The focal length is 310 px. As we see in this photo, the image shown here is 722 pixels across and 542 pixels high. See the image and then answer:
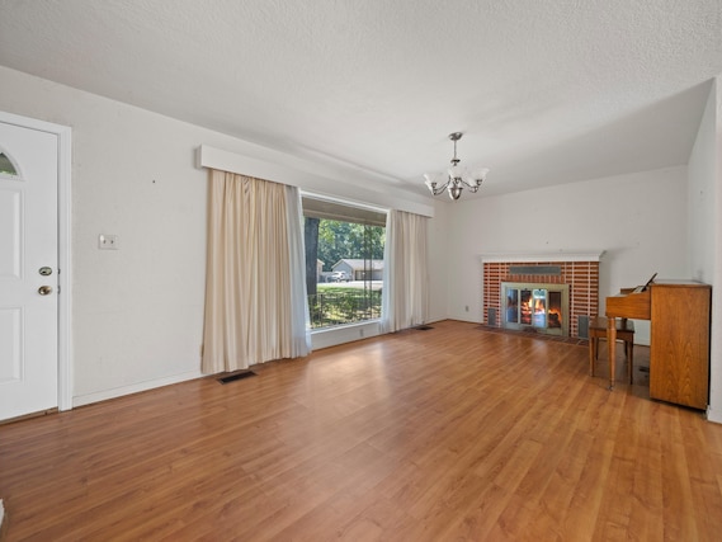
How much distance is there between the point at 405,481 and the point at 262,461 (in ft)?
2.66

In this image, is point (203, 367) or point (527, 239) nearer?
point (203, 367)

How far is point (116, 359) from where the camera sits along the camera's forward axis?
2.67 m

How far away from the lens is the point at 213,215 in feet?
10.2

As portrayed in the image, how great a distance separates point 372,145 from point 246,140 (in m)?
1.35

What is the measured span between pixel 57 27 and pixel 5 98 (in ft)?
2.74

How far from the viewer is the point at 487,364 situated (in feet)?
11.1

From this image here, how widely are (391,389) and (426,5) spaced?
2.71 m

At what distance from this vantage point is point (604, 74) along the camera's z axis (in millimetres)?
2062

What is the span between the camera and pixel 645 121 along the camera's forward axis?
272 centimetres

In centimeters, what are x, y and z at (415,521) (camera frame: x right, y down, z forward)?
(24, 108, 133)

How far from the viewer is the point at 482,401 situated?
8.10 feet

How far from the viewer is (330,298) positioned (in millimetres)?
4441

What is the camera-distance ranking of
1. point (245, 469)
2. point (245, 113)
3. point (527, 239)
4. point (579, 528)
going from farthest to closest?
point (527, 239), point (245, 113), point (245, 469), point (579, 528)

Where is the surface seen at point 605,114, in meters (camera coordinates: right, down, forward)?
(2.15, -1.37, 2.62)

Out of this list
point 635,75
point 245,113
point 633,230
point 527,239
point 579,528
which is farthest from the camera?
point 527,239

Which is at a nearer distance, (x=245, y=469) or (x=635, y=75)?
(x=245, y=469)

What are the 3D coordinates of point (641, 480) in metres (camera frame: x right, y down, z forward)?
(1.45, 1.08, 1.52)

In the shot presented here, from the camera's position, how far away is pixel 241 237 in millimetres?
3291

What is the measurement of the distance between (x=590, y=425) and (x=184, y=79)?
377cm

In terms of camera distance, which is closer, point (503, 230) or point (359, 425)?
point (359, 425)

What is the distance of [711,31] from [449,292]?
4959 millimetres

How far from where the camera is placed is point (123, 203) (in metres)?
2.70
